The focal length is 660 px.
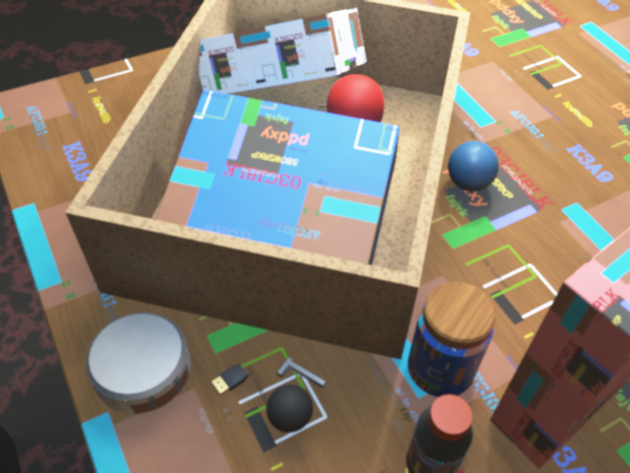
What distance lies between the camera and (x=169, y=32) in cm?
234.3

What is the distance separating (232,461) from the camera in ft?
1.81

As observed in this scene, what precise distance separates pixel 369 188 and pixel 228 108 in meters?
0.17

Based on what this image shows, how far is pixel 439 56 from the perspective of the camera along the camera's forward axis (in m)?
0.80

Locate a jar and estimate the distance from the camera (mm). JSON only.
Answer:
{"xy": [451, 339], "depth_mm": 512}

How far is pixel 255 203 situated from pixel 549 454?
0.34 m

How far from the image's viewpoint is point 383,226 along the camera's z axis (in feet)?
2.33

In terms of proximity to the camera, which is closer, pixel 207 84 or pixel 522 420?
pixel 522 420

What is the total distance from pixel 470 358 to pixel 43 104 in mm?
606

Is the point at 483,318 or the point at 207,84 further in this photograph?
the point at 207,84

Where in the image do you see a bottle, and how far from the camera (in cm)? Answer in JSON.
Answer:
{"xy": [441, 437], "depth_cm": 47.6}

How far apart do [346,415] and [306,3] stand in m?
0.49

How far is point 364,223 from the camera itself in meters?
0.61

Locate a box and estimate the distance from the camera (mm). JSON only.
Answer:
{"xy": [282, 53], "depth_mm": 715}

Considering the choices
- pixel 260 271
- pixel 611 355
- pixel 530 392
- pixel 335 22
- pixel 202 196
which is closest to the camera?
pixel 611 355

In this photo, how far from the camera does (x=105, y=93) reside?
84.4 centimetres

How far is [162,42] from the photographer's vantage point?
7.554ft

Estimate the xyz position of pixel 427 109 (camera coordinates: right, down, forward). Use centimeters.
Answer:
(14.3, -16.1, 83.1)

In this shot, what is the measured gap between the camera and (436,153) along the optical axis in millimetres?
614

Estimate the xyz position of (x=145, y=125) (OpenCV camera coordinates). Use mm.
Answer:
(-165, -108, 651)
